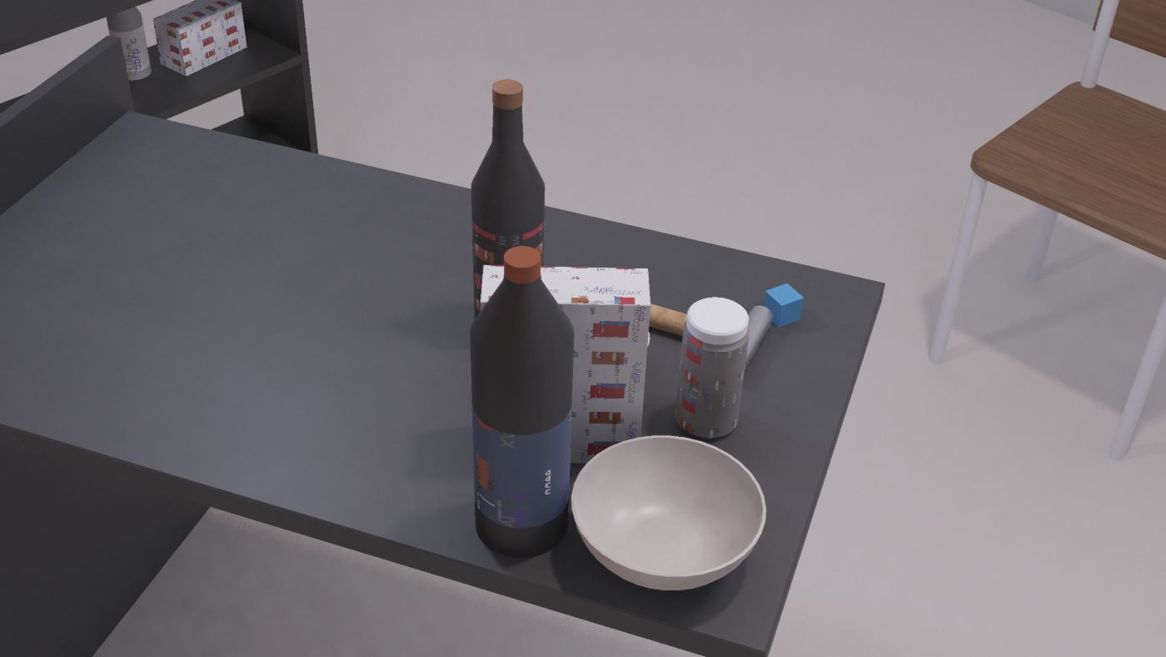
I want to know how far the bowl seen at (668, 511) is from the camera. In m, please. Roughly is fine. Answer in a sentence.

The depth is 1.3 metres.

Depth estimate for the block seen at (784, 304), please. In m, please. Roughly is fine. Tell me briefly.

Depth: 1.6 metres.

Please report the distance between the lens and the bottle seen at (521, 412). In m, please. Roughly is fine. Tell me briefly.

Estimated at 1.2 metres.

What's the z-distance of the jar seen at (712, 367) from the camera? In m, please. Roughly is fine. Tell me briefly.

Around 1.4 metres.

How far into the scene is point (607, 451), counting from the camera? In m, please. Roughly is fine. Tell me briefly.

1.3 metres, roughly.

